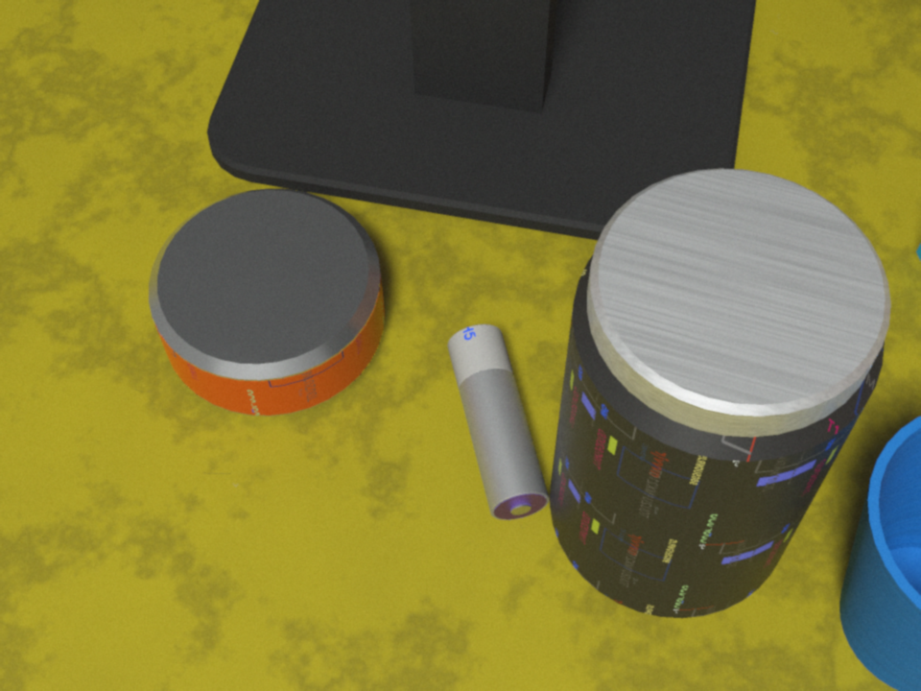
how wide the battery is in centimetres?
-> 2.0 centimetres
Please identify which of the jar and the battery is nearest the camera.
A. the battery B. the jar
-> B
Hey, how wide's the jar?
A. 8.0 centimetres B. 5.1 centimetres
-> A
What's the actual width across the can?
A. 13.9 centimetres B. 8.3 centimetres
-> B
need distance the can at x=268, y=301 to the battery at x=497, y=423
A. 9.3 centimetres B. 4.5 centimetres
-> A
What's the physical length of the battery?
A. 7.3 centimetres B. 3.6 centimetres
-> A
